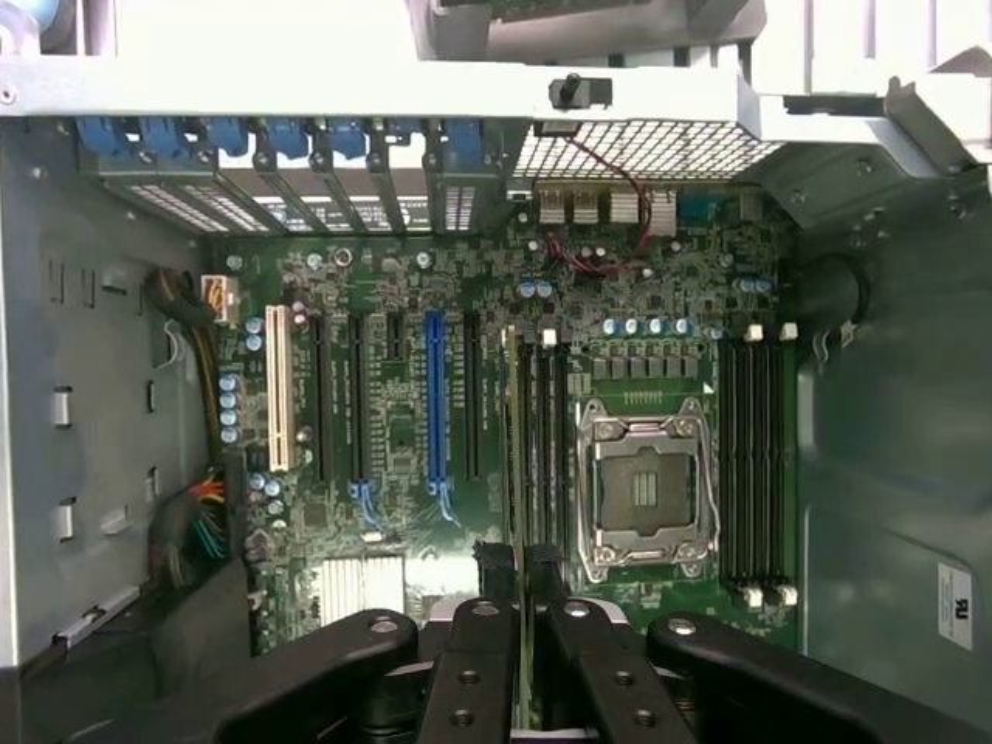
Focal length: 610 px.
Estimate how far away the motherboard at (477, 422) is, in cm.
34.0
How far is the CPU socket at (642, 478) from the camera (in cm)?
34.2
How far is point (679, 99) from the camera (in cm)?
18.9
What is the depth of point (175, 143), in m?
0.208
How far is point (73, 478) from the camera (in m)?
0.211
